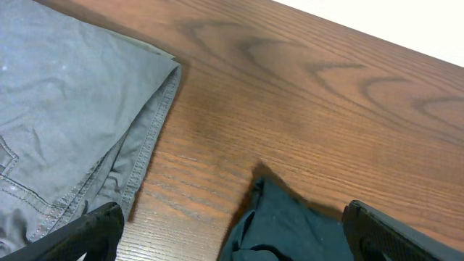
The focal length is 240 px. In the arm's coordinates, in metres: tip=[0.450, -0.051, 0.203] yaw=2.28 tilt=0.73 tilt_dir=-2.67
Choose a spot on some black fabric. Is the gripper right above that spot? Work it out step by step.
Black fabric: pixel (283, 232)
Where the gripper would land: (197, 197)
Gap right in the picture ~ 0.111 m
Gap up in the picture ~ -0.043 m
Picture right, in the arm's axes = (cos(yaw), sin(yaw)) = (cos(2.28), sin(2.28)) = (-0.651, 0.759)
Picture up, in the arm's axes = (-sin(yaw), cos(yaw)) = (-0.759, -0.651)
Move = gap right * picture right + gap up * picture up = 0.111 * (-0.651, 0.759) + (-0.043) * (-0.759, -0.651) = (-0.040, 0.112) m
Goal = tip + move = (0.450, -0.051) + (-0.040, 0.112) = (0.410, 0.061) m
Length of the move = sqrt((-0.040)**2 + 0.112**2) = 0.119 m
Lined up (within 0.02 m)? 0.119 >= 0.02, so no
